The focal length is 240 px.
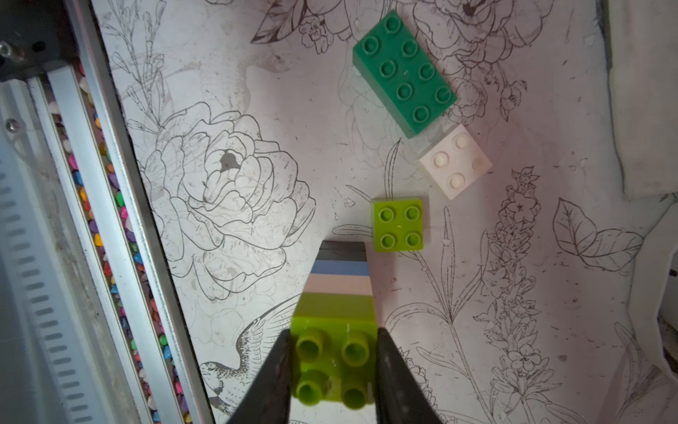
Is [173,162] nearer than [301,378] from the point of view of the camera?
No

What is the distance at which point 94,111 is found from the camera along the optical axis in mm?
188

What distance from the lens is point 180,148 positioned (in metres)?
0.181

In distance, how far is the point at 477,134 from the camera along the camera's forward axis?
0.536ft

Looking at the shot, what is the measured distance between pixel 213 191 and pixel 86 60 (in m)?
0.128

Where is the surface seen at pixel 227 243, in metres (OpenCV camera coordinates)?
(-0.083, 0.026, 0.188)

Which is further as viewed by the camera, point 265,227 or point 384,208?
point 265,227

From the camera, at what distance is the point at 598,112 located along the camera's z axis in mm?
156

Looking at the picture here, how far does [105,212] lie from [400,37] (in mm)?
249

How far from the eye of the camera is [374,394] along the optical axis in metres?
0.084

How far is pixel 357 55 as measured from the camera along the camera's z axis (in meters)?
0.145

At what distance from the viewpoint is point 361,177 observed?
17.3 cm

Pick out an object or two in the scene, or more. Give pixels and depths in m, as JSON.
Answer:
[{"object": "white brick", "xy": [454, 165], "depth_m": 0.149}, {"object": "dark green brick", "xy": [403, 73], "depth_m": 0.144}, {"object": "loose lime brick", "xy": [397, 224], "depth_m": 0.156}]

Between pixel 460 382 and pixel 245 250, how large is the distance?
0.195 meters

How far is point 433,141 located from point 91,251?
28.2 cm

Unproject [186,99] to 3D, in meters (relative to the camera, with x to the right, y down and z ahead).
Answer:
(-0.108, -0.074, 0.176)

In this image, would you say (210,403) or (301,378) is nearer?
(301,378)

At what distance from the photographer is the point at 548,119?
158 millimetres
